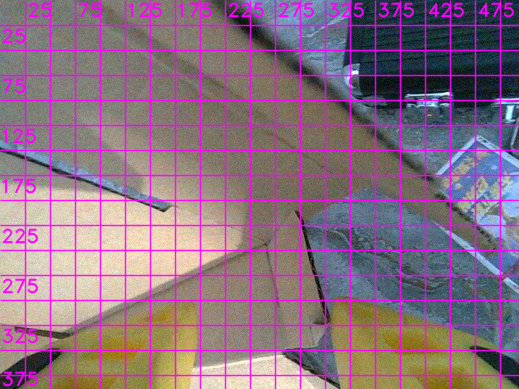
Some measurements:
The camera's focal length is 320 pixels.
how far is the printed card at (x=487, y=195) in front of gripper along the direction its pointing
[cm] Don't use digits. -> eleven centimetres
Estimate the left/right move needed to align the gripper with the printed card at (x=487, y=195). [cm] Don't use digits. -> right: fourteen centimetres
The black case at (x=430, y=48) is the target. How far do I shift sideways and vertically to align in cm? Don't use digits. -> right: nine centimetres / up: seven centimetres
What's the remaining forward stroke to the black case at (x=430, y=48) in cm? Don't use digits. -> twelve centimetres
